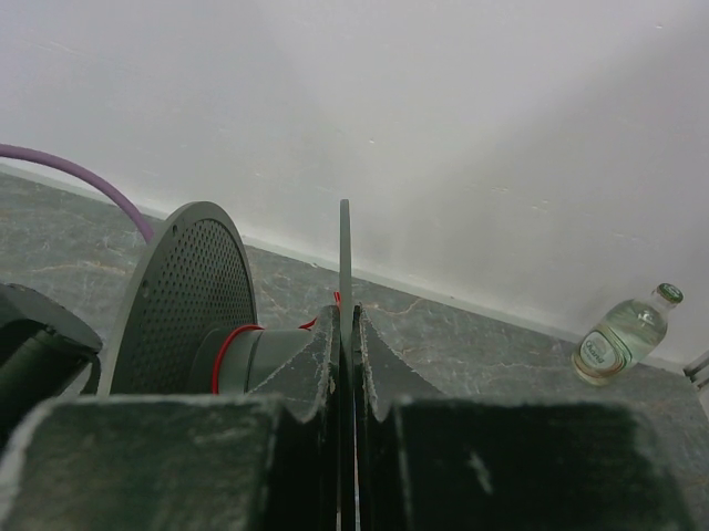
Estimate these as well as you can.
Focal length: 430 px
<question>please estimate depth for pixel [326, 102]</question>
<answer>51.7 cm</answer>
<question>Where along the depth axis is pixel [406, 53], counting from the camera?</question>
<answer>46.5 cm</answer>
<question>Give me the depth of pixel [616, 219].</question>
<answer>54.2 cm</answer>
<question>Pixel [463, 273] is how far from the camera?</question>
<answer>64.5 cm</answer>
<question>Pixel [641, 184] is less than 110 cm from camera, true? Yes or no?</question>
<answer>Yes</answer>
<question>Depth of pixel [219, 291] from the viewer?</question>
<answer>20.4 cm</answer>
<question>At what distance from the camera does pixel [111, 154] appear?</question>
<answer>62.6 cm</answer>
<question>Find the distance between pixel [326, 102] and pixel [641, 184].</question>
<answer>38.7 cm</answer>
